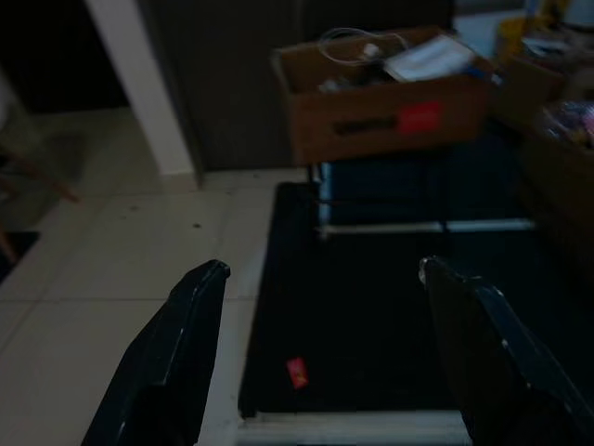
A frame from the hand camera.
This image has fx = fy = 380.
* **shallower of the spot at pixel (567,143) and the spot at pixel (138,19):** spot at pixel (567,143)
* **the red scrap at (298,371) camera distance (inches):** 36.3
* **nearer to lens (the spot at pixel (247,321) / the spot at pixel (302,112)):** spot at pixel (302,112)
